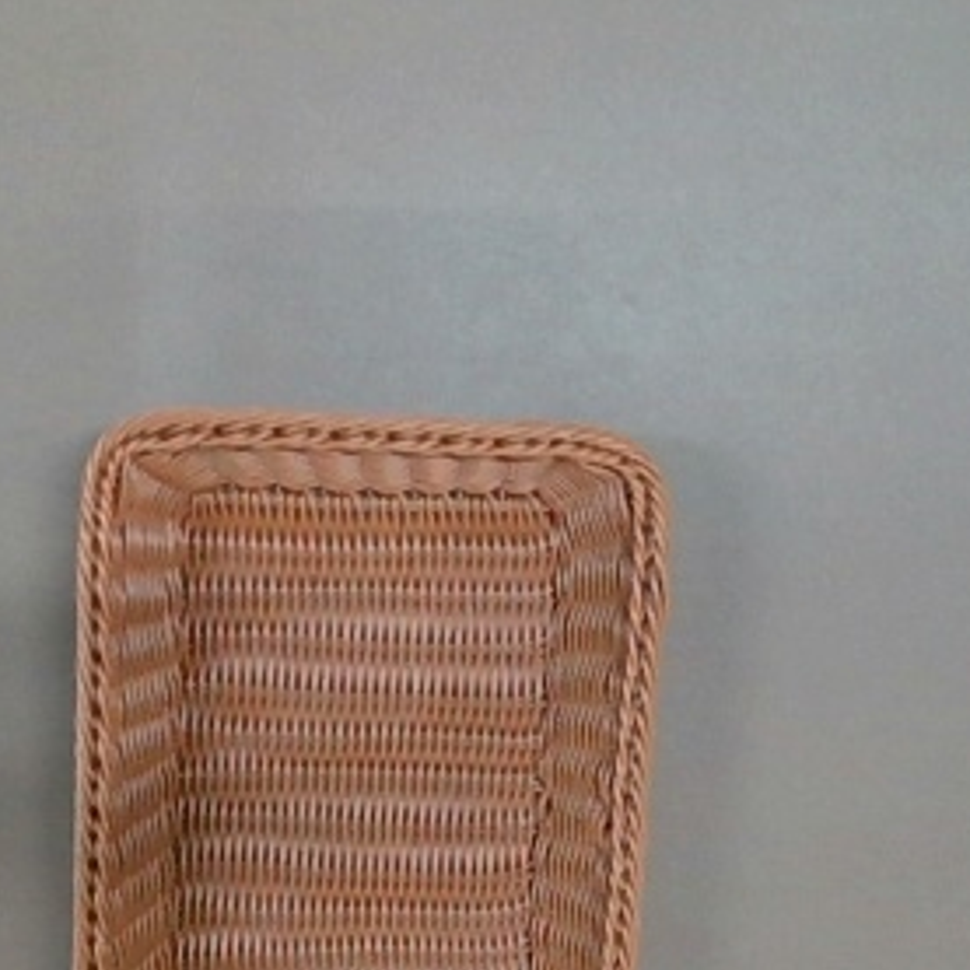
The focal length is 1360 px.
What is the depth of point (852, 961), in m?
0.66
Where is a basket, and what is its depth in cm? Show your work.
Location: (365, 786)
Opposite edges: (79, 798), (647, 803)
Apparent size = √((647 − 79)² + (803 − 798)²) = 568 px
Physical size ≈ 24.4 cm
Depth = focal length × physical size / apparent size = 1360 × 24.4 / 568 = 58.4 cm
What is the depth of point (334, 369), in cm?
61.1
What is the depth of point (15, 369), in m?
0.61
